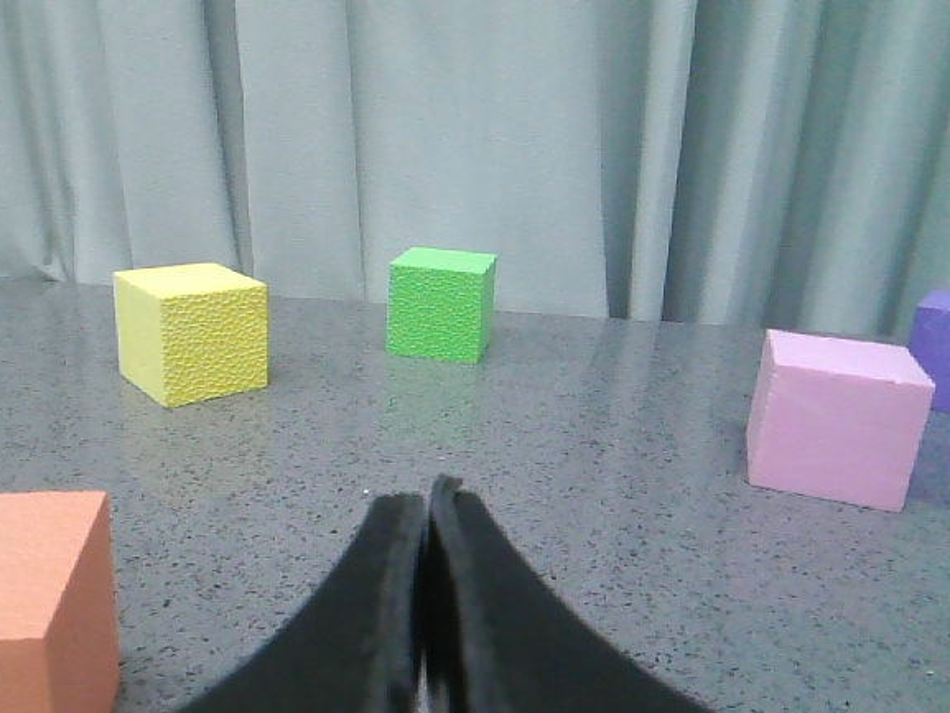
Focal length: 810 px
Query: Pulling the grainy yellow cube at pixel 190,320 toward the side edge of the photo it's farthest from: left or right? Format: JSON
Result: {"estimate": "right"}
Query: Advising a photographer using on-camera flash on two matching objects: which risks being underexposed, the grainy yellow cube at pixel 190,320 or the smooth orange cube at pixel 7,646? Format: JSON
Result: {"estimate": "the grainy yellow cube"}
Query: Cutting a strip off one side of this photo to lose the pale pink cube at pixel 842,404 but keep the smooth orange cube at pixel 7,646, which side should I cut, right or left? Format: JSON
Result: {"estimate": "right"}
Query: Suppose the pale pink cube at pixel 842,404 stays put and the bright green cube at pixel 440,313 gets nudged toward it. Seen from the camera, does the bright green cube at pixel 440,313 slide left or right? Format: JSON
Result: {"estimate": "right"}
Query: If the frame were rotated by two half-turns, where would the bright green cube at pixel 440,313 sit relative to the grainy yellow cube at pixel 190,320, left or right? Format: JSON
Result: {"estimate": "right"}
